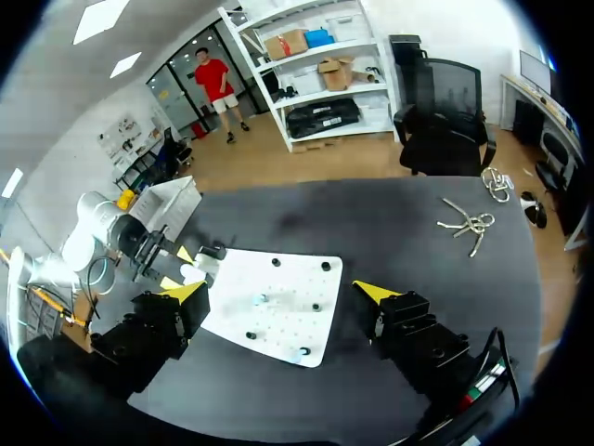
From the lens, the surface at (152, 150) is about 11.2 feet away.
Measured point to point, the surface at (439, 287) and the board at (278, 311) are 0.7 feet apart.
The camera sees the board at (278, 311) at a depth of 0.8 feet.
